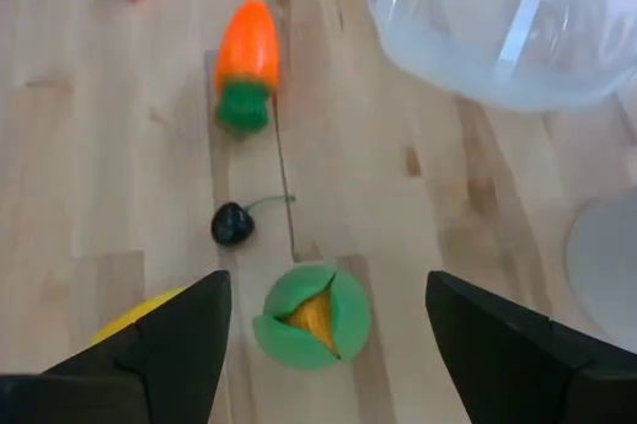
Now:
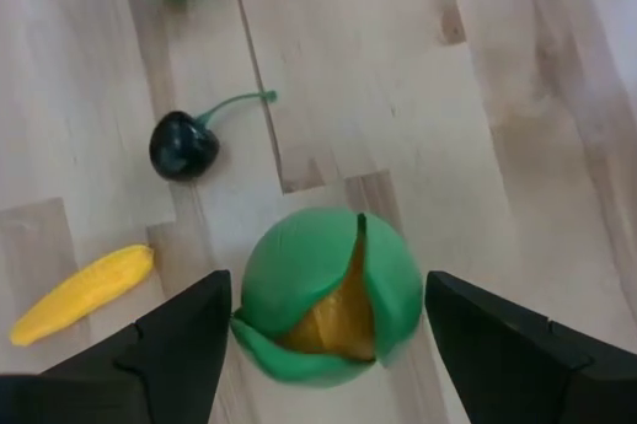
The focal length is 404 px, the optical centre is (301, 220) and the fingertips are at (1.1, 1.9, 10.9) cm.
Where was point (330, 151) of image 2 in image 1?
[327, 238]
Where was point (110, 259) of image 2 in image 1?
[171, 293]
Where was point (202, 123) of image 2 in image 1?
[246, 211]
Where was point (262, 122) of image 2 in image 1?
[284, 215]
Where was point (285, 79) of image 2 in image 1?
[302, 188]
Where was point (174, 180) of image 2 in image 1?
[223, 245]
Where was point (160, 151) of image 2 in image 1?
[218, 226]
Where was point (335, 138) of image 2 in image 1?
[331, 229]
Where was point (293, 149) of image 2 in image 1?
[302, 234]
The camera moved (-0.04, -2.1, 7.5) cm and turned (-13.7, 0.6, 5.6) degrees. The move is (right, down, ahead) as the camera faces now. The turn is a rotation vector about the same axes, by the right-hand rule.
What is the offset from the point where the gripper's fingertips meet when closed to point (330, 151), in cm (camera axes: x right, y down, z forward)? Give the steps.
In image 1: (327, 238)
Lens distortion: small, but there's too little parallax to triangulate reliably
Depth by eye ≈ 16.2 cm
Right of the camera = (x − centre x) × depth ÷ focal length = (330 − 301) × 16.2 ÷ 404 = 1.2 cm
Down from the camera = (y − centre y) × depth ÷ focal length = (151 − 220) × 16.2 ÷ 404 = -2.8 cm
Offset = (right, down, depth) − fingertips = (1.2, -2.8, 16.2) − (1.1, 1.9, 10.9) = (0.1, -4.7, 5.3) cm
Would closing now pinch that exact spot? no
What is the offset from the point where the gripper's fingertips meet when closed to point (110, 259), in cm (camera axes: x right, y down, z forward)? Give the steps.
In image 1: (171, 293)
Lens distortion: small
Corrected for the turn = (171, 293) rotated by (13.7, -0.6, -5.6) degrees = (172, 208)
Parallax in x = 172 − 110 = 62 px
Pixels from centre = 172 − 301 = -129 px
Depth = (focal length × move right − pixels from centre × move ahead) ÷ parallax = (404 × (-0.04) − (-129) × 7.5) ÷ 62 = (-16.16 − (-967.5)) ÷ 62 = 951.34 ÷ 62 = 15.3 cm
Right of the camera = (x − centre x) × depth ÷ focal length = (110 − 301) × 15.3 ÷ 404 = -7.2 cm
Down from the camera = (y − centre y) × depth ÷ focal length = (259 − 220) × 15.3 ÷ 404 = 1.5 cm
Offset = (right, down, depth) − fingertips = (-7.2, 1.5, 15.3) − (1.1, 1.9, 10.9) = (-8.3, -0.4, 4.4) cm
Would closing now pinch that exact spot? no
